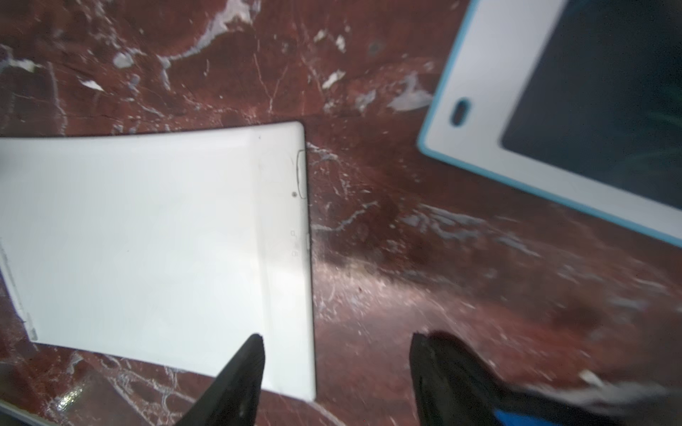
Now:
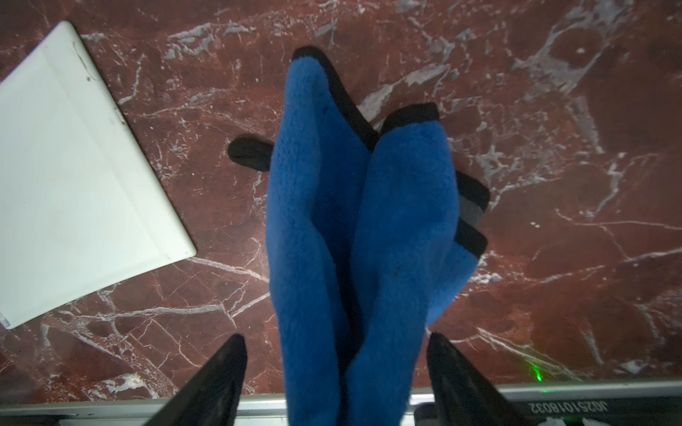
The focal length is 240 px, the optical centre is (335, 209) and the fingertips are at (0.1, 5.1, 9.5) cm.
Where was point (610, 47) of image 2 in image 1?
out of view
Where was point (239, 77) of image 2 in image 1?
[484, 286]
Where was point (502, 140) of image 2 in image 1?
out of view
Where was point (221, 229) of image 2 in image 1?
[359, 393]
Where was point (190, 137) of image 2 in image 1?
[380, 301]
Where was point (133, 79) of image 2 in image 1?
[346, 216]
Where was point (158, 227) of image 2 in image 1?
[284, 357]
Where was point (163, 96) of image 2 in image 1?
[373, 251]
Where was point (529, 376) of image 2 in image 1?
out of view
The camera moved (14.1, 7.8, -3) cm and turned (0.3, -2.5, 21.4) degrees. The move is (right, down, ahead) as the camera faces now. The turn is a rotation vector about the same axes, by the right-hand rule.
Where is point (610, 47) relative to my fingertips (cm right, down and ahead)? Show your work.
Match in image 1: out of view, so can't triangulate
Depth ≈ 11.1 cm
Right of the camera ≈ 12.8 cm
Down from the camera ≈ -7.0 cm
Offset = (right, down, depth) - fingertips = (12.8, -7.0, 11.1) - (0.1, 5.1, 9.5) = (12.7, -12.1, 1.6) cm
Between the fingers? no
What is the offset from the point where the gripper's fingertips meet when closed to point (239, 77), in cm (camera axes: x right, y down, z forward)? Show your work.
Match in image 1: (484, 286)
Lens distortion: small
Without the rotation = (484, 286) rotated by (-0.3, 2.5, -21.4) degrees = (518, 226)
Disparity in x = 518 - 239 = 279 px
Pixels from centre = 518 - 335 = 183 px
Depth = (focal length * move right - pixels from centre * move ahead) / disparity = (240 * 14.1 - 183 * (-3)) / 279 = (3384 - (-549)) / 279 = 3933 / 279 = 14.1 cm
Right of the camera ≈ -5.6 cm
Down from the camera ≈ -7.2 cm
Offset = (right, down, depth) - fingertips = (-5.6, -7.2, 14.1) - (0.1, 5.1, 9.5) = (-5.7, -12.3, 4.6) cm
Between the fingers? no
